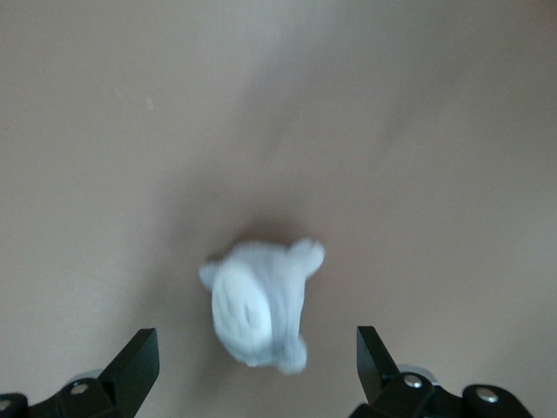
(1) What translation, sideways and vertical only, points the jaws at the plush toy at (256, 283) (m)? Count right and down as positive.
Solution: -0.005, 0.000
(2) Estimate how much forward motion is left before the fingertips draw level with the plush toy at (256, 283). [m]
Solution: 0.072
